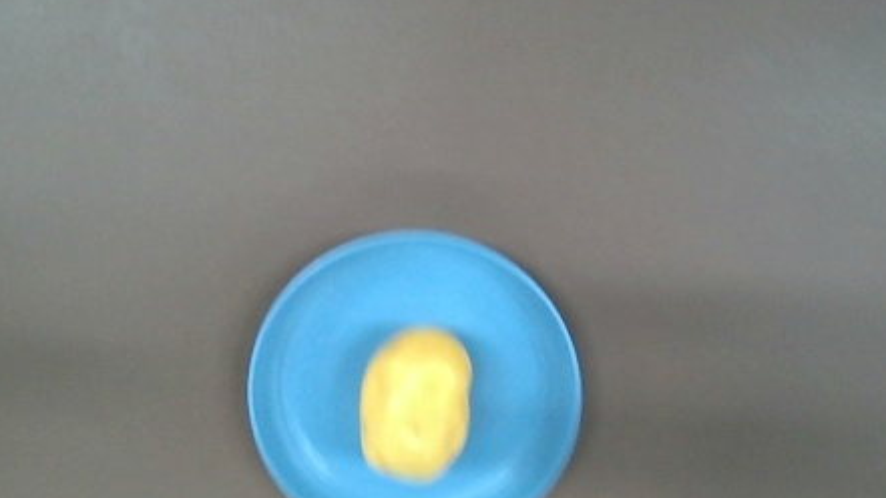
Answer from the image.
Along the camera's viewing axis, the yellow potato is 43.2 cm out.
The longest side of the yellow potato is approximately 8.8 cm.
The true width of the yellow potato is 6.2 cm.
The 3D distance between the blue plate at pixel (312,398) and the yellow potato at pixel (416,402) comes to 8.0 cm.
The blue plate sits 47.9 cm from the camera.
